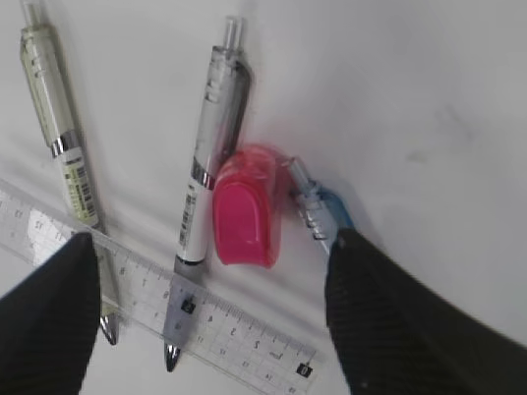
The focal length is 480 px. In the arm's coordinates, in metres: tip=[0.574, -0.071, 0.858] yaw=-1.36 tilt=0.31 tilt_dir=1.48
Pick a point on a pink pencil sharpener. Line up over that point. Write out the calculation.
Pink pencil sharpener: at (248, 207)
Going straight down, the gripper lands at: (238, 191)
Error right in the picture ~ 0.003 m
Error up in the picture ~ -0.005 m
Picture right, in the arm's axes = (cos(yaw), sin(yaw)) = (cos(-1.36), sin(-1.36)) = (0.209, -0.978)
Picture up, in the arm's axes = (-sin(yaw), cos(yaw)) = (0.978, 0.209)
Move = error right * picture right + error up * picture up = 0.003 * (0.209, -0.978) + (-0.005) * (0.978, 0.209) = (-0.004, -0.004) m
Goal = tip + move = (0.574, -0.071) + (-0.004, -0.004) = (0.570, -0.075) m
Length of the move = sqrt((-0.004)**2 + (-0.004)**2) = 0.006 m
Lined up to begin with (within 0.02 m)? 0.006 < 0.02, so yes
